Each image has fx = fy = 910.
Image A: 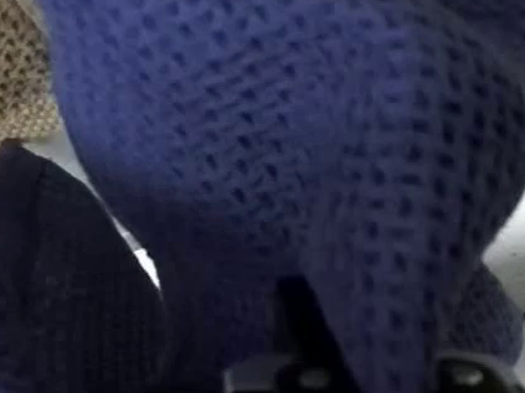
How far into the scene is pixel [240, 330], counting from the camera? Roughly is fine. 16 centimetres
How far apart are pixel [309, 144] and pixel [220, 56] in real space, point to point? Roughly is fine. 2 centimetres
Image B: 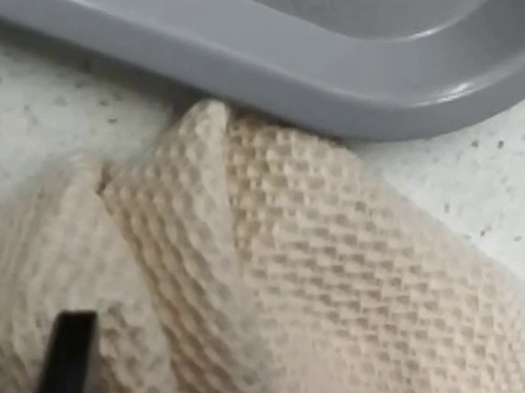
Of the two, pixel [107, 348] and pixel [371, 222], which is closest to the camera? pixel [107, 348]
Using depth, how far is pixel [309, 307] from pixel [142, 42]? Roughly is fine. 7 centimetres
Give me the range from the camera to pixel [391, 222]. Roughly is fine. 22 centimetres
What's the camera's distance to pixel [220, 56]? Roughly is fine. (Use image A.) 14 centimetres
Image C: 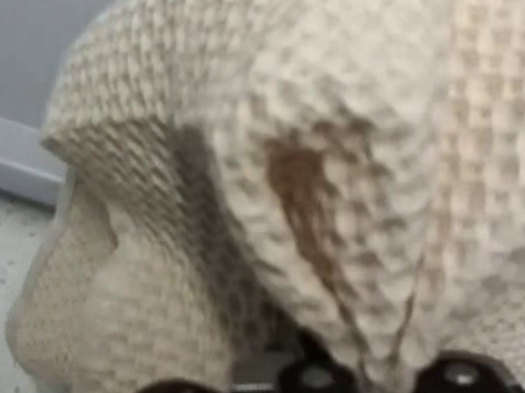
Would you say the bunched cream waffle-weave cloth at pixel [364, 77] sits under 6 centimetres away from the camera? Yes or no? no
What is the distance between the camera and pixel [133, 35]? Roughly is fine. 15 centimetres
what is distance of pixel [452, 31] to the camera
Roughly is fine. 14 centimetres
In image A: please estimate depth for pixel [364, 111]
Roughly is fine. 14 centimetres
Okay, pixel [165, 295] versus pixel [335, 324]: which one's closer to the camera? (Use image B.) pixel [165, 295]
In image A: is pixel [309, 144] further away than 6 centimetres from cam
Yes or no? yes
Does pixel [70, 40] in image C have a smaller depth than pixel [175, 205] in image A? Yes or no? no
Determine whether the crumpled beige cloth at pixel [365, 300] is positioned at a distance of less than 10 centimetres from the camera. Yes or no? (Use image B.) no
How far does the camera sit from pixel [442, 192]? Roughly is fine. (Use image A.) 13 centimetres
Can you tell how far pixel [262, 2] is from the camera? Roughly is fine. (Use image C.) 14 centimetres
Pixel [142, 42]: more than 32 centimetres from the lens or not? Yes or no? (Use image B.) no
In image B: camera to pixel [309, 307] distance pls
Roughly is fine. 22 centimetres
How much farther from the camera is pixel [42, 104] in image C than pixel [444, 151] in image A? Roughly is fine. 18 centimetres
